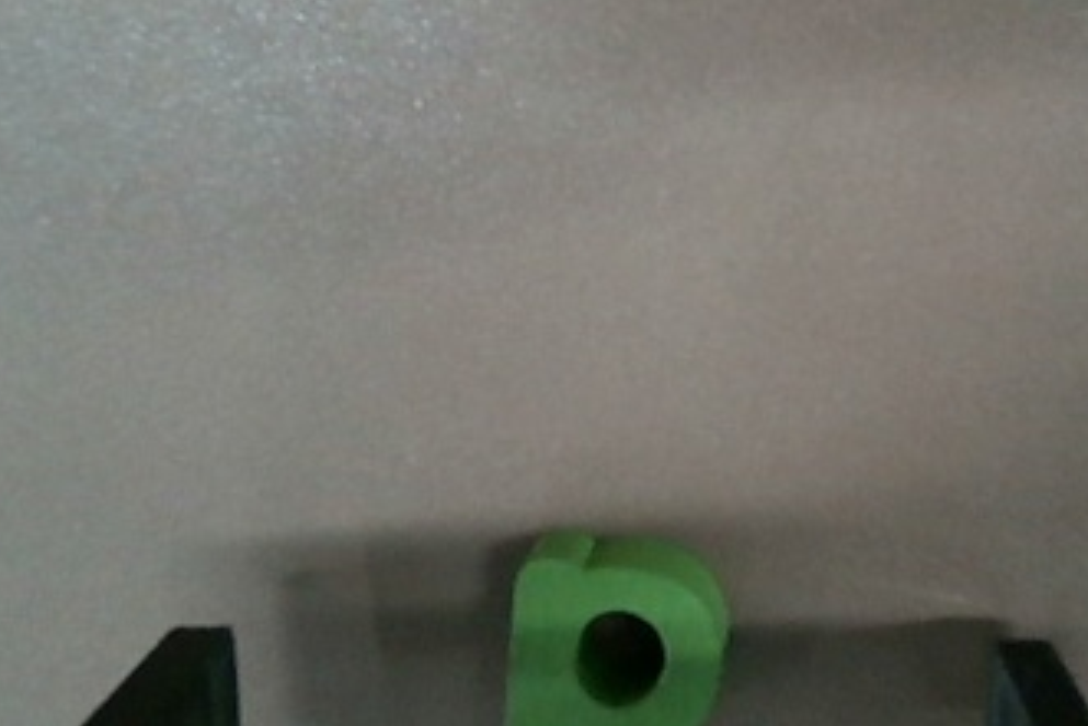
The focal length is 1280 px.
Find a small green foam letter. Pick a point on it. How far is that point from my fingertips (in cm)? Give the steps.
Where the fingertips would meet: pixel (614, 698), depth ~ 16.4 cm
Small green foam letter: pixel (622, 615), depth ~ 15.2 cm
Forward = object depth - fingertip depth = 15.2 - 16.4 = -1.2 cm
Right of the fingertips ~ 0.2 cm
Down from the fingertips ~ -1.5 cm
Distance = sqrt(forward**2 + right**2 + down**2) = sqrt((-1.2)**2 + 0.2**2 + (-1.5)**2) = 1.9 cm
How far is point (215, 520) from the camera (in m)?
0.155
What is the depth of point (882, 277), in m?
0.142
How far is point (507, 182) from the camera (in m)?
0.144
